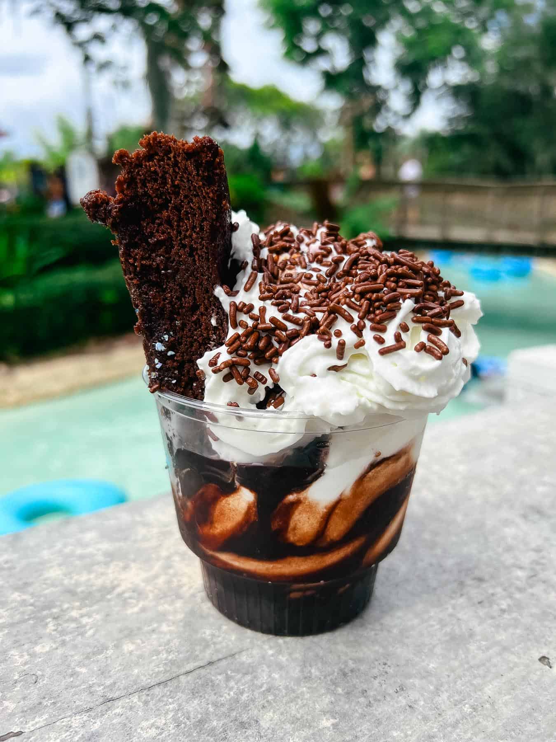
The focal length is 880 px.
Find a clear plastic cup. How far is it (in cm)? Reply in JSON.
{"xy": [286, 508], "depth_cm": 28.7}
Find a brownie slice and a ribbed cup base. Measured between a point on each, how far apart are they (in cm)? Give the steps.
Brownie slice: at (172, 249), depth ≈ 28.5 cm
Ribbed cup base: at (288, 600), depth ≈ 30.8 cm
Gap across the image ≈ 12.5 cm
Depth gap = 30.8 - 28.5 = 2.3 cm
Distance = √(gap across the image² + depth gap²) = √(12.5² + 2.3²) = 12.7 cm
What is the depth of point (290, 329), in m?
0.282
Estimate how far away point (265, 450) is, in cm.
27.7
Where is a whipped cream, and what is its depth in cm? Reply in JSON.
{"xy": [359, 364], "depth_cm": 27.3}
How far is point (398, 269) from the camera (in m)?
0.286
